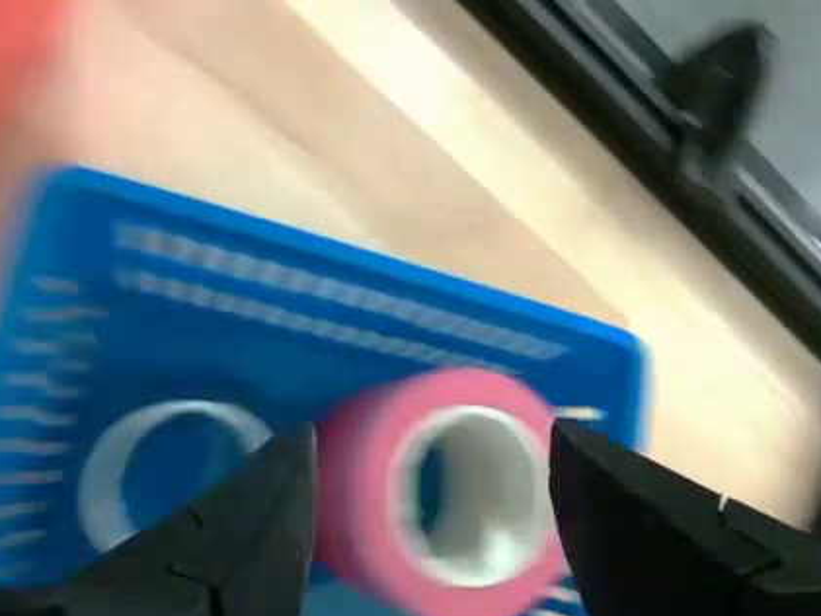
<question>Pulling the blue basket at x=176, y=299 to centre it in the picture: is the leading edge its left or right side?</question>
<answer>right</answer>
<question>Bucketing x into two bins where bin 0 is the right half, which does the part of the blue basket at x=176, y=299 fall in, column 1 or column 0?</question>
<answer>column 1</answer>
